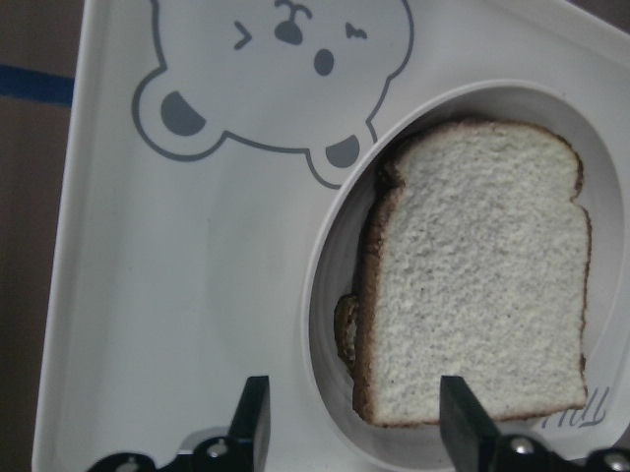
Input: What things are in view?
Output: Sliced bread, a round dish, a bear-print tray, gripper fingers.
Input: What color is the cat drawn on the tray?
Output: It's a bear, drawn in grey.
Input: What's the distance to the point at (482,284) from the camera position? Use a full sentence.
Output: By my estimate, the point at (482,284) is 22.0 cm from the camera.
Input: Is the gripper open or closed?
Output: The gripper is open, with its fingers apart.
